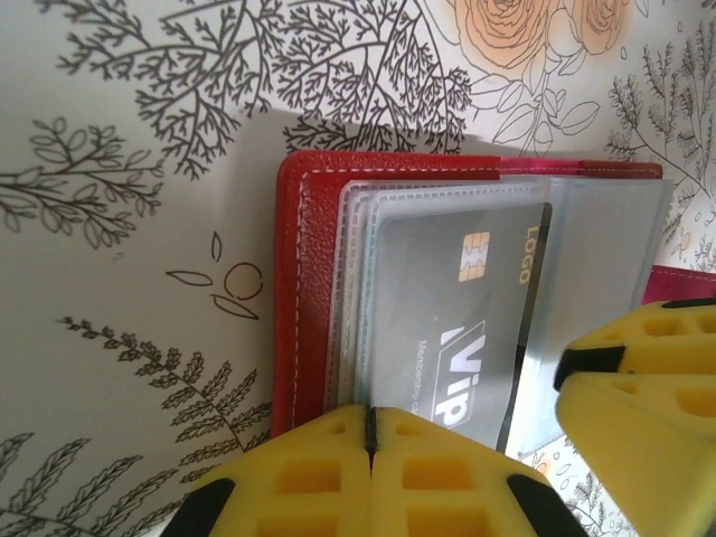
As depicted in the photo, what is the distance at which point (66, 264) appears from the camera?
0.208ft

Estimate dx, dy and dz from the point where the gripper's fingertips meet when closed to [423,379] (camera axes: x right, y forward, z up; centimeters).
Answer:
(1.3, 0.8, 0.8)

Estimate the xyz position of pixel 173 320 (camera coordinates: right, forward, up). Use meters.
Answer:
(-0.032, 0.075, -0.009)

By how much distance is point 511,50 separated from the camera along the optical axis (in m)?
0.105

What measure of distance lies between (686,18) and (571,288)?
0.108 m

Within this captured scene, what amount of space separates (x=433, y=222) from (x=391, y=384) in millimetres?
37

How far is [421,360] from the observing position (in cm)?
9.9

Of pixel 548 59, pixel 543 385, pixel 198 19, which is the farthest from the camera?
pixel 543 385

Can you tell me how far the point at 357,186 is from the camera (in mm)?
80

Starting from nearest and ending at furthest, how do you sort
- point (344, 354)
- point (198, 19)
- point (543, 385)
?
point (198, 19)
point (344, 354)
point (543, 385)

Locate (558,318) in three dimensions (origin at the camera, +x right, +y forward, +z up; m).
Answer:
(0.060, 0.132, -0.015)

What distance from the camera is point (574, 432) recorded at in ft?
0.362

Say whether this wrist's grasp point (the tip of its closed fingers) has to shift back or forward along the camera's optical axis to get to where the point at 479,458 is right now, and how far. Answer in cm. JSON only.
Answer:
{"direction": "back", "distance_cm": 2.6}

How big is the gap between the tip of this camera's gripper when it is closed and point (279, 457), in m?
0.028

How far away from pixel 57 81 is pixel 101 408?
0.165 feet

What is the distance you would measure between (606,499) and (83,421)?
0.273 metres

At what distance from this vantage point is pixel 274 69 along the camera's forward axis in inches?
2.89

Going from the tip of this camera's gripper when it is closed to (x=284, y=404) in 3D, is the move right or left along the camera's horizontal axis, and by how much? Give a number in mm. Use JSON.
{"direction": "left", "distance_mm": 17}

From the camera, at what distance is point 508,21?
0.102 m

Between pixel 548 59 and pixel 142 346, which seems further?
pixel 548 59

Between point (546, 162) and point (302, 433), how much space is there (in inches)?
3.66

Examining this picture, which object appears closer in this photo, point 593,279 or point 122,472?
point 122,472

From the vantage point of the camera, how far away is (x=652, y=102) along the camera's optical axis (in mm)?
153

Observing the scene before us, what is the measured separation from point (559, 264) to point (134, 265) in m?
0.108

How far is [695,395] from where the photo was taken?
0.096 metres

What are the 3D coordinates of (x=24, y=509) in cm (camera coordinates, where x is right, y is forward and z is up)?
(-5.4, 6.9, -3.8)

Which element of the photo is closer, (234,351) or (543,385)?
(234,351)
